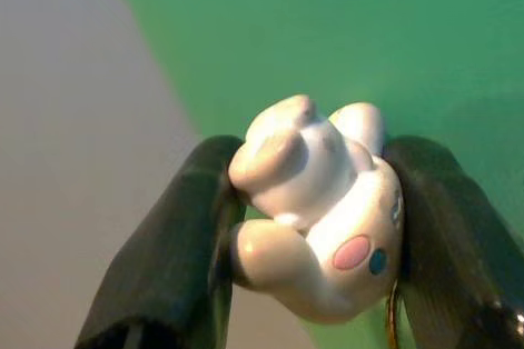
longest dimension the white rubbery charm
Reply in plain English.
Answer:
Measured along its longest side, the white rubbery charm is about 3.7 cm.
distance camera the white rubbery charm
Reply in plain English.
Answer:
The white rubbery charm lies at roughly 7.8 cm from the camera.
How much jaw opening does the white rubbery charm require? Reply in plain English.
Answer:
The real width of the white rubbery charm is roughly 2.6 cm.
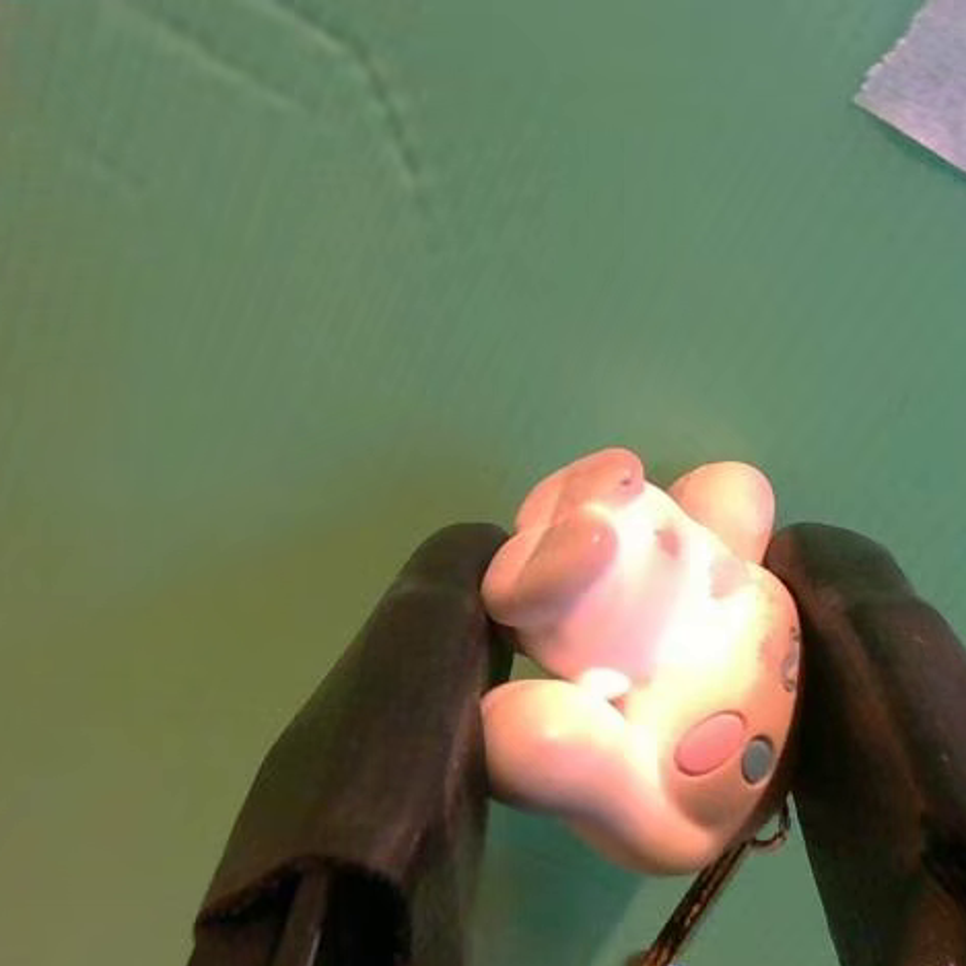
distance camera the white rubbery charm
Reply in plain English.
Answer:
The white rubbery charm lies at roughly 7.7 cm from the camera.
